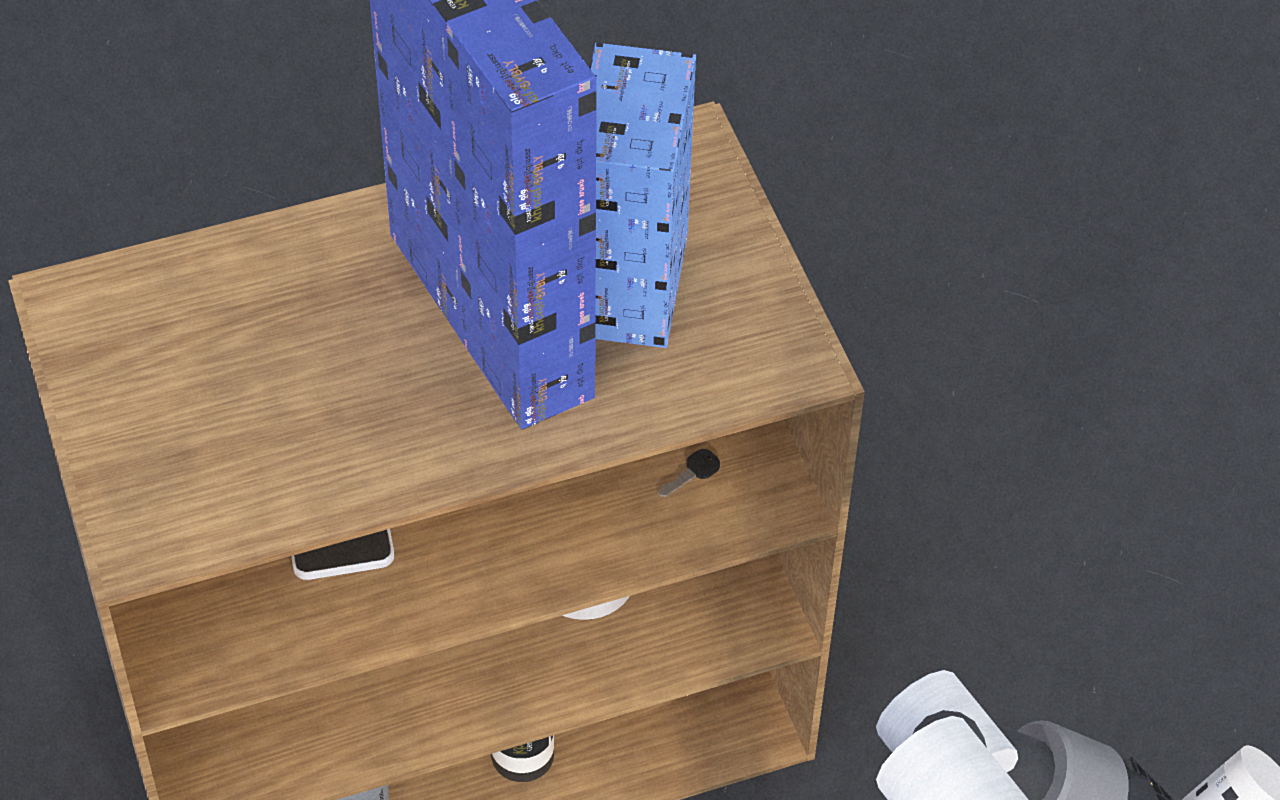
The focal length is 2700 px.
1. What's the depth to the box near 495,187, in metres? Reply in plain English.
Looks like 1.6 metres.
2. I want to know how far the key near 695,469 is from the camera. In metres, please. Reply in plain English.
I'd estimate 1.9 metres.
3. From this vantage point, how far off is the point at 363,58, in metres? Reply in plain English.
2.6 metres from the camera.
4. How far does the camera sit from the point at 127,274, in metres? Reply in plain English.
Its depth is about 1.8 metres.
